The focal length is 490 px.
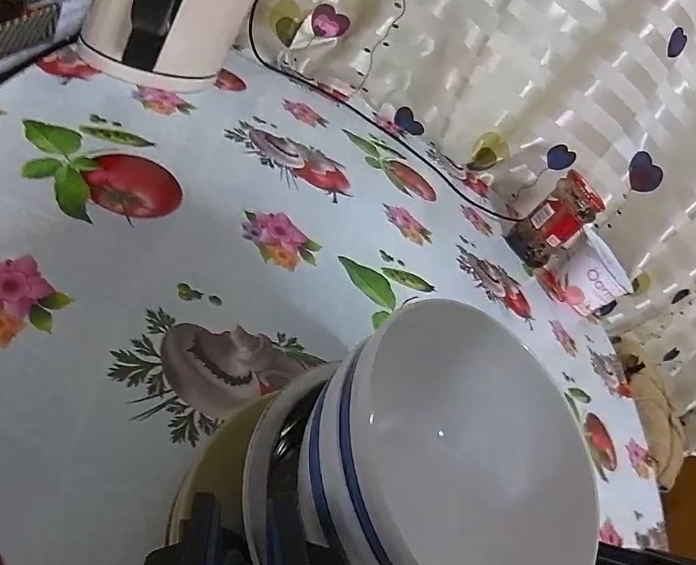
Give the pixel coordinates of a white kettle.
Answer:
(179, 6)

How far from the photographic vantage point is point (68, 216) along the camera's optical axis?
0.784ft

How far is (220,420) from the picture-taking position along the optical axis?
0.212 m

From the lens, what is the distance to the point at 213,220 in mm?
304

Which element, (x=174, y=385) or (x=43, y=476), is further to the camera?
(x=174, y=385)

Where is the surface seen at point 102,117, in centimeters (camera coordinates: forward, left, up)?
(31.8, 17.3, 13.3)

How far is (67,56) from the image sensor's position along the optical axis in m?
0.360

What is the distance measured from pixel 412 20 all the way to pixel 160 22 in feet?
1.077

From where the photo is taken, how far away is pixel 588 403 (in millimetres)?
481

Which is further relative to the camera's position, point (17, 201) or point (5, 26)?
point (5, 26)

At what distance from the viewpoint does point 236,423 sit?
176 mm

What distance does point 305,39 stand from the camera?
23.22 inches

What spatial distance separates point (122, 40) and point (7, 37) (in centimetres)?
10.3

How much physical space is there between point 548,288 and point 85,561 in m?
0.616

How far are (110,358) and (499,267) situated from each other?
17.75 inches

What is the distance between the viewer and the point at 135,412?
190 millimetres

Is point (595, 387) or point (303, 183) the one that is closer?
point (303, 183)

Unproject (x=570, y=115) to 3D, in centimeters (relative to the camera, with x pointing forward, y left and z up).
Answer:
(60.7, -31.8, 24.3)

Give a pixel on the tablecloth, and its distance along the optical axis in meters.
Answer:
[51, 408], 0.167 meters
